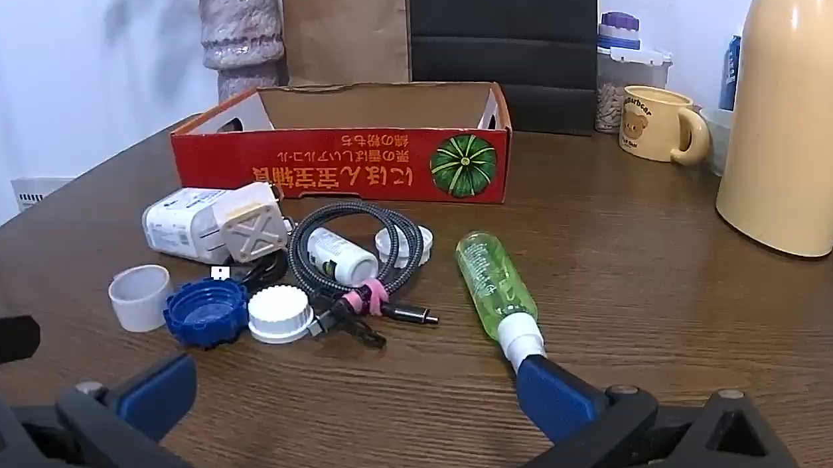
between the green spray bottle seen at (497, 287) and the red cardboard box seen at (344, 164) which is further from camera the red cardboard box
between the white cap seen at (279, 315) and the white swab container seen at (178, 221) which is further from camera the white swab container
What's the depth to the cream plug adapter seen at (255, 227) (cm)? 32.8 cm
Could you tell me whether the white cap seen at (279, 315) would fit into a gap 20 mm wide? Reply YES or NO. NO
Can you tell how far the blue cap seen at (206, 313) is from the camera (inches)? 11.7 in
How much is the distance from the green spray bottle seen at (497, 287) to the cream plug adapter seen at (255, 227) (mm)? 162 mm
